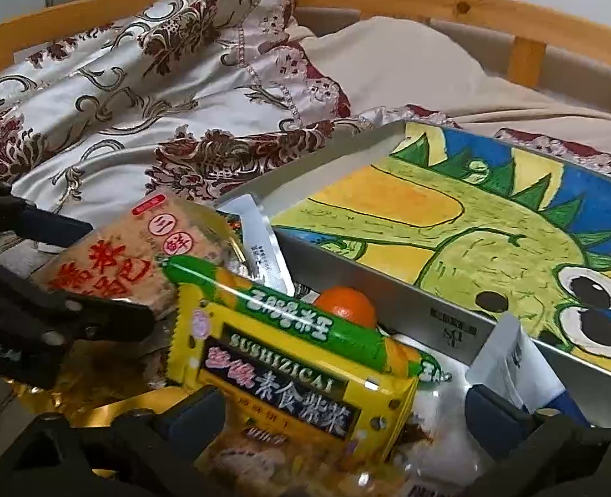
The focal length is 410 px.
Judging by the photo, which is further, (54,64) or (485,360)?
(54,64)

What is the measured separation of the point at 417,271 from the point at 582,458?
188 mm

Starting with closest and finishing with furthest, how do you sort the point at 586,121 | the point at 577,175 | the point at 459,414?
1. the point at 459,414
2. the point at 577,175
3. the point at 586,121

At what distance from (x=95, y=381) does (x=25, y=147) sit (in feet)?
0.949

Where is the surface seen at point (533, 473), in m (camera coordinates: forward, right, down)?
(0.057, 0.039, 0.039)

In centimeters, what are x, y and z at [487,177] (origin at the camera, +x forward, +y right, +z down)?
(35.3, 16.5, -6.8)

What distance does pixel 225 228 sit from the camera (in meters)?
0.223

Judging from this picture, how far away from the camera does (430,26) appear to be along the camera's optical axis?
55.4 cm

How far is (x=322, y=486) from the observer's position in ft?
0.400

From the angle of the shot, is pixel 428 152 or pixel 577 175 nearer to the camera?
pixel 577 175

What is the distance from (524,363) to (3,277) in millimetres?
196

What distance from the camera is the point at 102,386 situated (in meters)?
0.179

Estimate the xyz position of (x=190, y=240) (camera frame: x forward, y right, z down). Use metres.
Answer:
(0.210, -0.060, -0.005)

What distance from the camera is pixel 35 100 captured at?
34.7 cm

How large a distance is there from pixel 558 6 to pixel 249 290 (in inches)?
24.35

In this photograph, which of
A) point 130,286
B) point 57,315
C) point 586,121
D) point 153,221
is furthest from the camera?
point 586,121

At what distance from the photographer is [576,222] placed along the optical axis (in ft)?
0.943

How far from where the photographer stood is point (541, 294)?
0.218m

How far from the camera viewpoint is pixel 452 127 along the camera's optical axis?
1.287 feet

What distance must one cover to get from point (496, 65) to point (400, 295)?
1.635 ft

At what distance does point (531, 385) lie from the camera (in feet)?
0.424

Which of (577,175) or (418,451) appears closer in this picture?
(418,451)

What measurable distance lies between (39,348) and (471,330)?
0.169 metres
